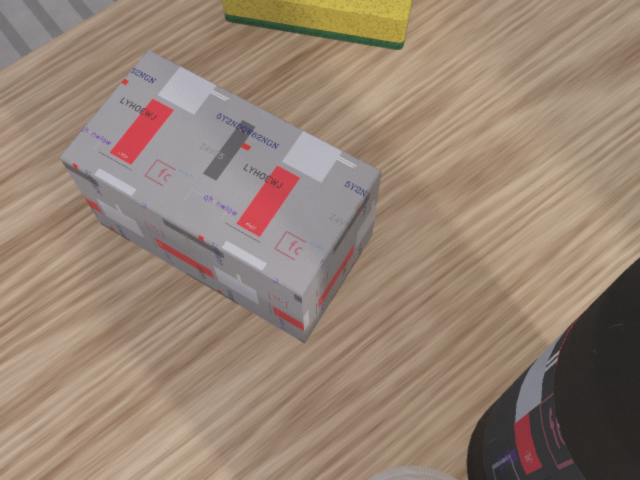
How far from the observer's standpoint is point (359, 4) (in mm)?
433

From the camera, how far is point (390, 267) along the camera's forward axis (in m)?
0.41

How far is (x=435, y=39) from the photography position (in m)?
0.46

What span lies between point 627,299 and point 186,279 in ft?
0.83

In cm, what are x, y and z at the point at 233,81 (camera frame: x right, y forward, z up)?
(-4.9, 44.9, 8.9)

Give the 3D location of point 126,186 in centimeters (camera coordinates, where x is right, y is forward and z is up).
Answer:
(-8.3, 34.1, 2.3)

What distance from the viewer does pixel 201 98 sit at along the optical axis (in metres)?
0.36

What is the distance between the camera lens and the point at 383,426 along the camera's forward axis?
14.72 inches

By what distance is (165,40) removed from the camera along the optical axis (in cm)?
46.0

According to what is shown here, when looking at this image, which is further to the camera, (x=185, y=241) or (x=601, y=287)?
(x=601, y=287)

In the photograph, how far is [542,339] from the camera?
0.39m

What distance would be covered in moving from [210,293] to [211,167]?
0.264 ft

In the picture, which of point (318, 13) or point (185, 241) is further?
point (318, 13)

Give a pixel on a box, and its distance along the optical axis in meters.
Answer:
[226, 192], 0.340 meters

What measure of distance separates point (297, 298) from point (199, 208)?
0.06 metres

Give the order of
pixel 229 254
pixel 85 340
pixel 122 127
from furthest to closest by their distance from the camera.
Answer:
pixel 85 340, pixel 122 127, pixel 229 254

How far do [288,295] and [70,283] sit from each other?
0.434 ft

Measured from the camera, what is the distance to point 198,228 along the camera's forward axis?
334 millimetres
